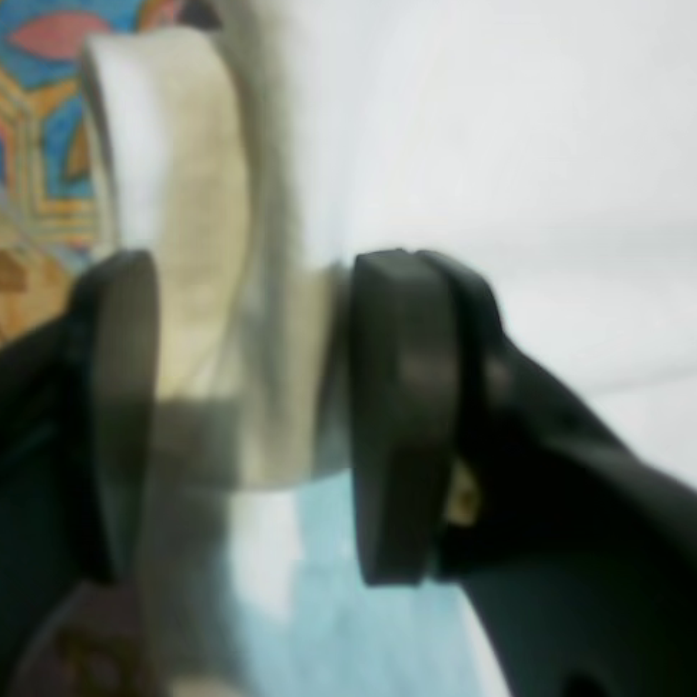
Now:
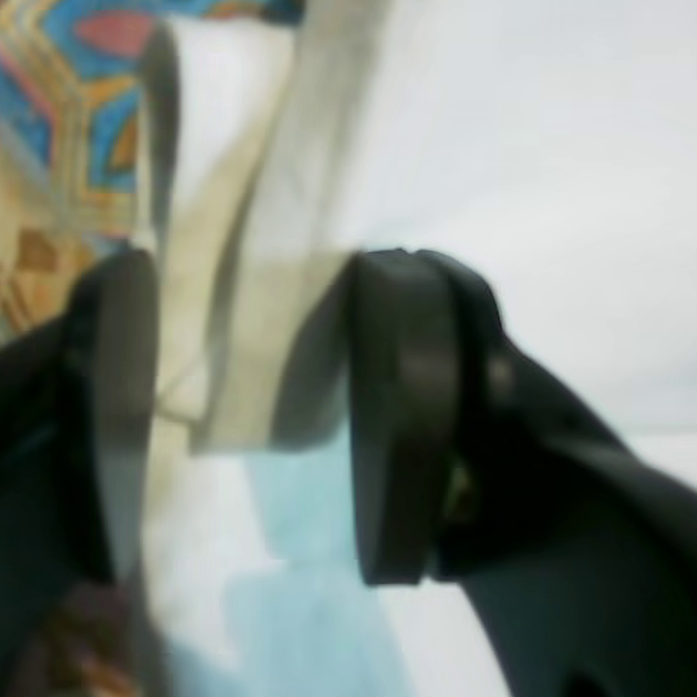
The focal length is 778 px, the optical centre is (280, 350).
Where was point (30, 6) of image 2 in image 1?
out of view
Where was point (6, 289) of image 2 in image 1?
out of view
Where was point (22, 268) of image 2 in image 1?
out of view
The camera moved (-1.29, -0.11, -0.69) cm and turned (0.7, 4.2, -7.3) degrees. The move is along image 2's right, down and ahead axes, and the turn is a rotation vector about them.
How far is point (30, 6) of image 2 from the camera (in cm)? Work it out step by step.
Same point in image 1: out of view, so can't triangulate
Depth ≈ 13.7 cm
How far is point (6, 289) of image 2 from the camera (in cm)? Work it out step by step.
Same point in image 1: out of view, so can't triangulate
Depth ≈ 13.8 cm
